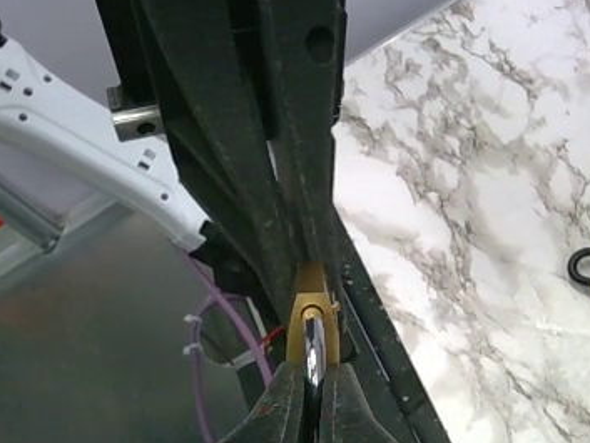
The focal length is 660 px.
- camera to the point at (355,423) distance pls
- 10.1 cm, roughly.
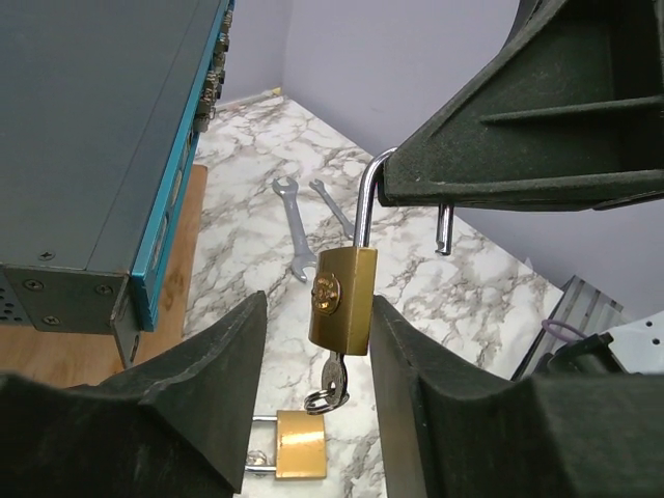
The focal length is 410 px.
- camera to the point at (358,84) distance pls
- 82.5 cm, roughly.
